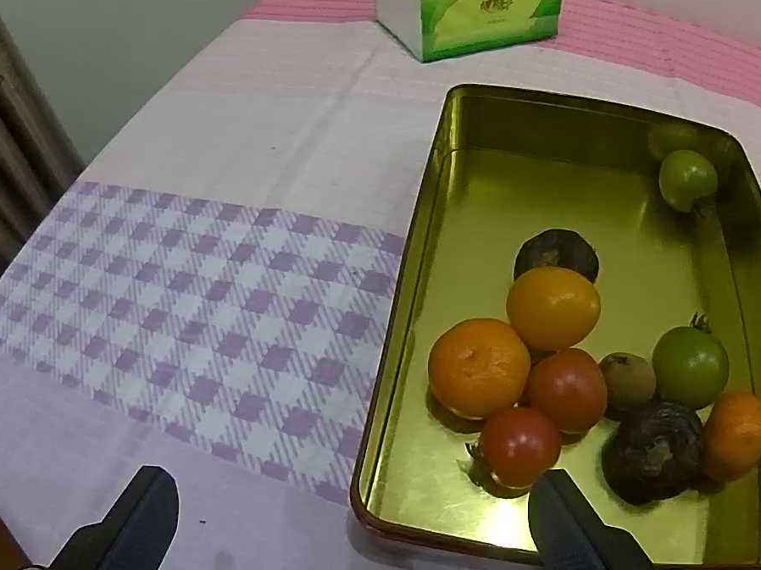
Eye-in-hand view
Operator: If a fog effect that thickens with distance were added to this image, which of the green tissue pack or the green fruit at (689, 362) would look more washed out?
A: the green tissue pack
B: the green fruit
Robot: A: the green tissue pack
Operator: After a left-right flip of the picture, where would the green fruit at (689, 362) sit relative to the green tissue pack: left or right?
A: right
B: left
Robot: B: left
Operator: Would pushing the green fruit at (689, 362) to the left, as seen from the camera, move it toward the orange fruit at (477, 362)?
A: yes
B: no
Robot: A: yes
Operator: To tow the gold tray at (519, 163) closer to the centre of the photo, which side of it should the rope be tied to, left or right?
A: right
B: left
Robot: B: left
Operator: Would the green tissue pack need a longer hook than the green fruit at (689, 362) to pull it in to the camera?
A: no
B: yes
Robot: B: yes
